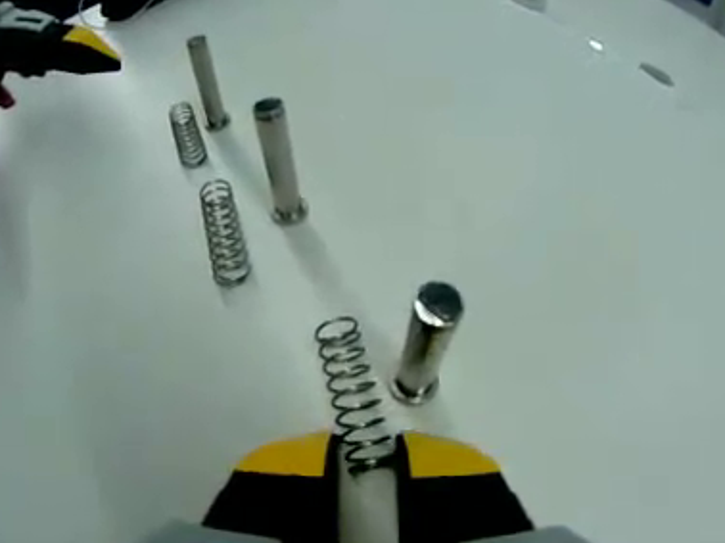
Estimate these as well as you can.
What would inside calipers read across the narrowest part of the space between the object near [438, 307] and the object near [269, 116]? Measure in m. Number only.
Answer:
0.083
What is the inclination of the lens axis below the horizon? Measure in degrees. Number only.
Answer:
56
